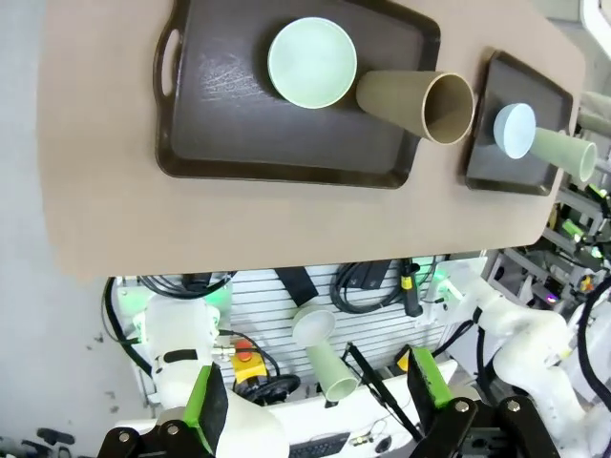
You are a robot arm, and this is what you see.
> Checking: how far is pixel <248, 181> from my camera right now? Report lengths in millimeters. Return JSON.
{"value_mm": 497}
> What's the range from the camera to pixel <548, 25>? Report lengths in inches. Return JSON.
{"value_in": 21.9}
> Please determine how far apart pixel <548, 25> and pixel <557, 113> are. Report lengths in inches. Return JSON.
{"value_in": 8.8}
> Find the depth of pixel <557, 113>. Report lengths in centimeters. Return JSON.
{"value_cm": 65.3}
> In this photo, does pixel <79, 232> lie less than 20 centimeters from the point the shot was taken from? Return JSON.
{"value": false}
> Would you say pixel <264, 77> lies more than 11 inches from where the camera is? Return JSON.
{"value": true}
